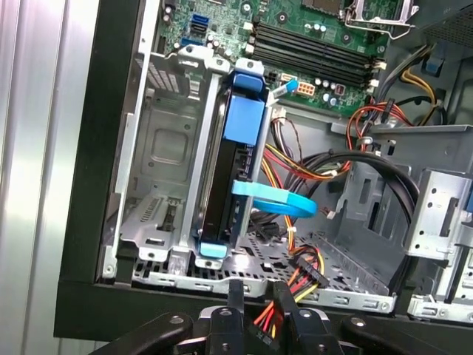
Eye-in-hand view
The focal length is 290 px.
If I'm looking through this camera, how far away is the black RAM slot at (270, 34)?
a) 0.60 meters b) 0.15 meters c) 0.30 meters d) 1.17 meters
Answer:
c
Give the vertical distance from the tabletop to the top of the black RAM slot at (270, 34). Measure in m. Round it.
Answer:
0.02 meters.
